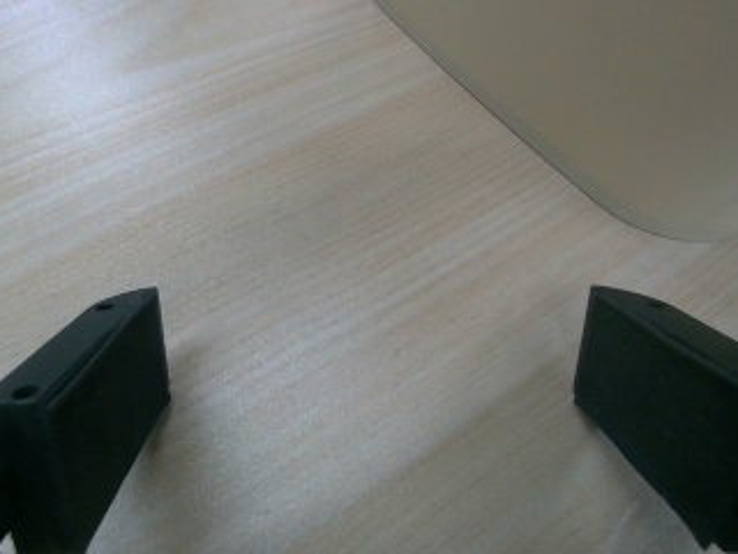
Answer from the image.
- how far away is pixel [711, 84] from the camera in this shot
A: 0.176 m B: 0.093 m C: 0.335 m D: 0.637 m
- B: 0.093 m
- If I'm looking through this camera, how far away is pixel [181, 185]?
A: 0.498 m B: 0.247 m C: 0.061 m D: 0.122 m
- D: 0.122 m
- Which is further off, pixel [492, 259] or pixel [178, 455]?
A: pixel [492, 259] B: pixel [178, 455]
- A: pixel [492, 259]
- Please tell me the depth of pixel [206, 460] as seen from the camera.
A: 0.092 m B: 0.132 m
- A: 0.092 m
- In this picture, how far from the camera is pixel [342, 301]?
A: 0.197 m B: 0.110 m
- B: 0.110 m
- How far away from the viewer does pixel [598, 72] sit?
A: 0.108 m B: 0.217 m
- A: 0.108 m
- Estimate the true distance between pixel [178, 455] and pixel [342, 301].
A: 0.083 m B: 0.045 m
- B: 0.045 m
